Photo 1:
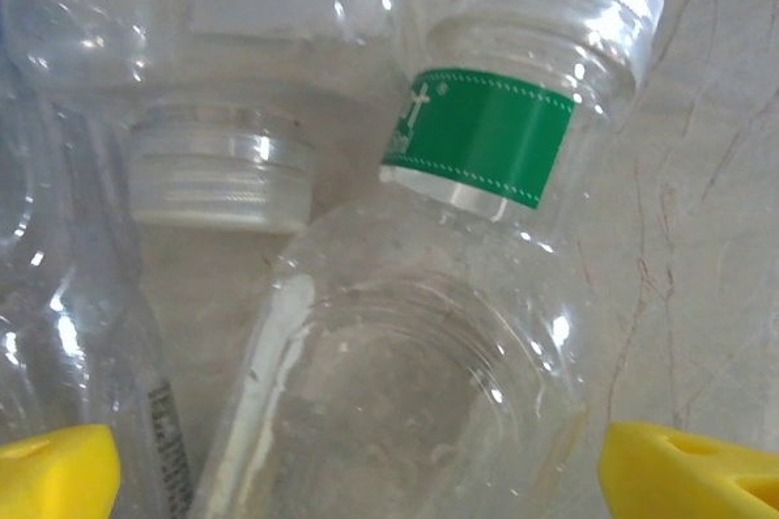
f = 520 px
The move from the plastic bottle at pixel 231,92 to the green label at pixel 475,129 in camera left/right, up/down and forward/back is 4 centimeters right, 1 centimeter down and 1 centimeter back.
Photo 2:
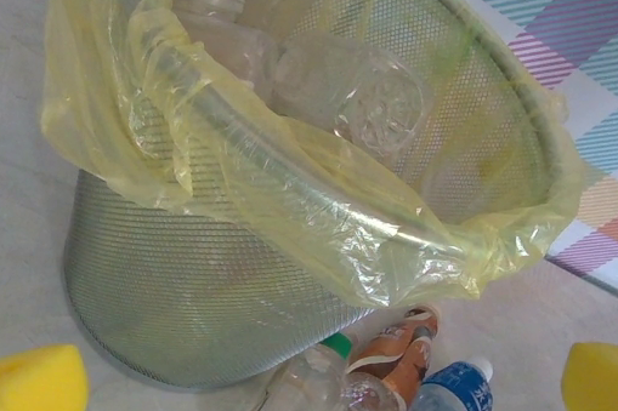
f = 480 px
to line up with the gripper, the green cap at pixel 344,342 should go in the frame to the left.
